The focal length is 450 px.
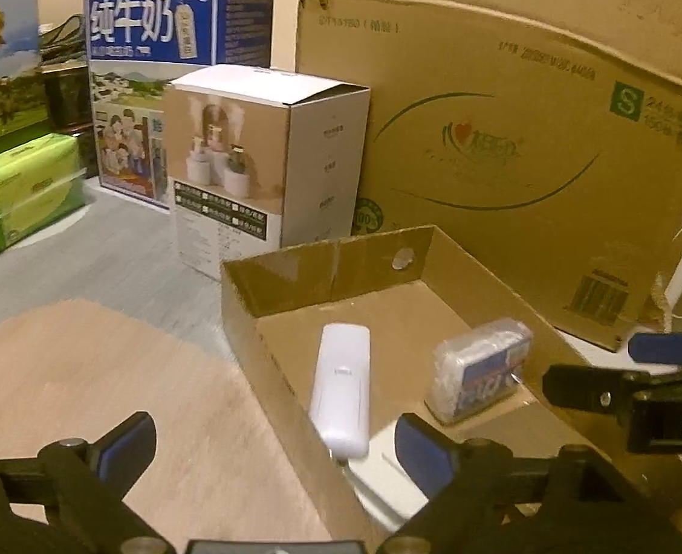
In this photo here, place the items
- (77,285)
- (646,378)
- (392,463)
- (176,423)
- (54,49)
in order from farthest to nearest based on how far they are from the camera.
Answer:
1. (54,49)
2. (77,285)
3. (176,423)
4. (392,463)
5. (646,378)

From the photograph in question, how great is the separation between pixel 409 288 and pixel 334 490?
0.842ft

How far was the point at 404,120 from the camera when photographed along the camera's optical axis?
395 millimetres

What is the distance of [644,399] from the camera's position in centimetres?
12.7

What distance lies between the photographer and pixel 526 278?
0.414 metres

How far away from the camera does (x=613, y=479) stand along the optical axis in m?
0.074

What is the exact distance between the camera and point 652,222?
33.2 centimetres

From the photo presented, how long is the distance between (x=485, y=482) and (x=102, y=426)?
0.874 ft

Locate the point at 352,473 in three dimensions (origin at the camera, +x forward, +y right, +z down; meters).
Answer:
(0.236, 0.009, 0.110)

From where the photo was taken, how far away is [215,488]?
242 mm

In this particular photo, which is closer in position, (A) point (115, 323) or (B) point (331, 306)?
(A) point (115, 323)

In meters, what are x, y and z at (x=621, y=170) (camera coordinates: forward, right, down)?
(0.326, 0.243, -0.093)

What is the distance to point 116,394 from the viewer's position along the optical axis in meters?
0.283

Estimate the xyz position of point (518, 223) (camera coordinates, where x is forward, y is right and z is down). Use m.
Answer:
(0.393, 0.164, -0.051)

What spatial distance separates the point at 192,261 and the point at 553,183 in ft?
1.118

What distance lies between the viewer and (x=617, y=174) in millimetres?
329

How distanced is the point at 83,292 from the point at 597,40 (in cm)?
50.0

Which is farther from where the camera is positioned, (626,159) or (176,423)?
(626,159)

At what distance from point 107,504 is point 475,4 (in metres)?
0.400

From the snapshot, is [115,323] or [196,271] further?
[196,271]

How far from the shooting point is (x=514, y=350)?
12.10 inches

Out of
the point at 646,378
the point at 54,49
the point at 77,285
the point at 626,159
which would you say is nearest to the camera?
the point at 646,378

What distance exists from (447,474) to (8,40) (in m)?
0.567
